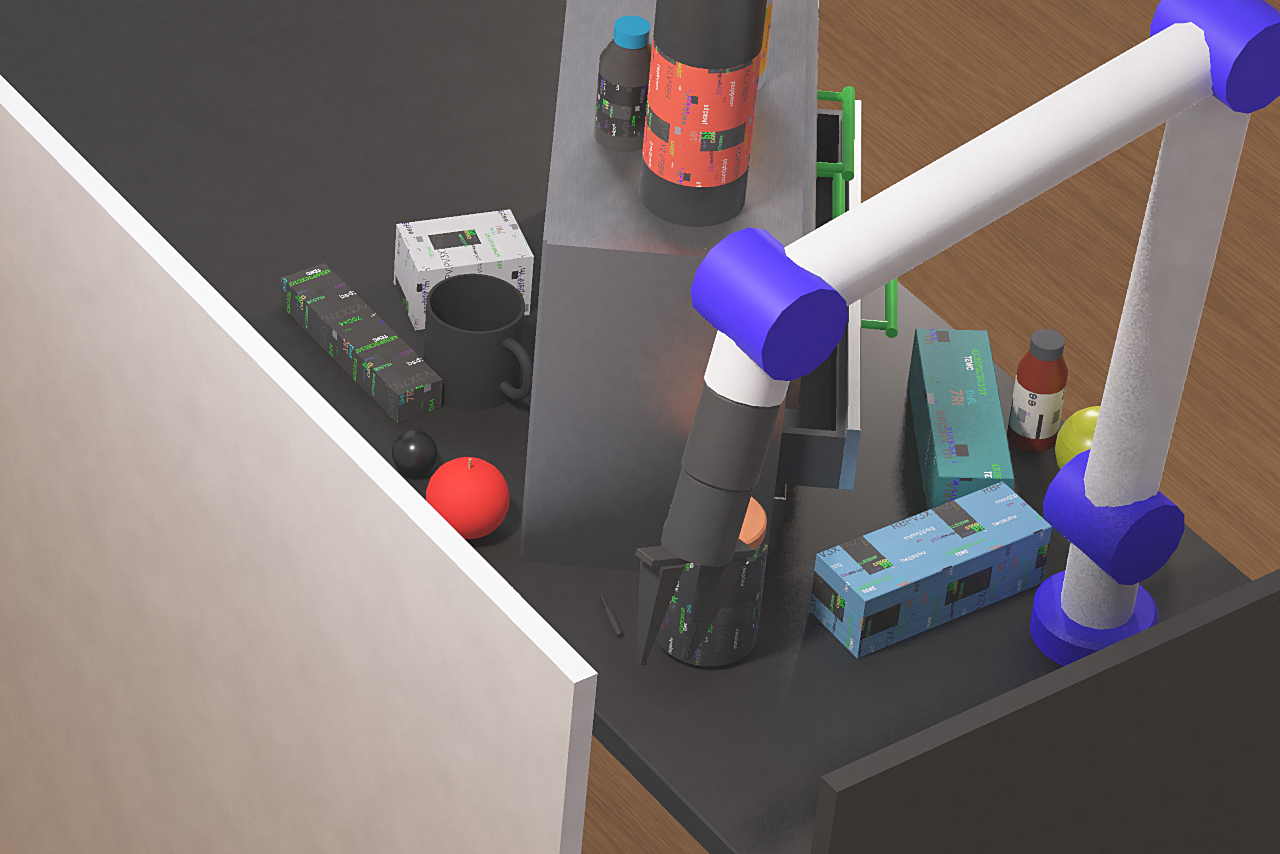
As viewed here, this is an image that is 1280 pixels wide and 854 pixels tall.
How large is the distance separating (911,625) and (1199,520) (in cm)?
140.8

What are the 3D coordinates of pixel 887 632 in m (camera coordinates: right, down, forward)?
(0.209, 0.173, 3.636)

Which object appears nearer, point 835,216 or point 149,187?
point 835,216

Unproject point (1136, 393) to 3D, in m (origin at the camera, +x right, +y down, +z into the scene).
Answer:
(0.401, -0.027, 3.483)

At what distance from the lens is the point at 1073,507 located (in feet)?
11.72

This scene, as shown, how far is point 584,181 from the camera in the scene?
3559 millimetres

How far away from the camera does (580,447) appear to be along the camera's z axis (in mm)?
3618

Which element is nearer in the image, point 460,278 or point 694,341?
point 694,341

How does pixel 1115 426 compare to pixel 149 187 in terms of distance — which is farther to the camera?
pixel 149 187

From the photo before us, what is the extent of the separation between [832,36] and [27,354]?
226.1 cm

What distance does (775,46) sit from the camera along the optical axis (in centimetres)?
373.7

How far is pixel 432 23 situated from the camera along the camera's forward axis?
4.33 m

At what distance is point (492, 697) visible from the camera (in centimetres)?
314.4

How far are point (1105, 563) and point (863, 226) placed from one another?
1.608ft

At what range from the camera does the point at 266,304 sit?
3.95m

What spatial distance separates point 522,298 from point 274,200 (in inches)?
13.83

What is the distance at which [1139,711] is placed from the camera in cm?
345.8
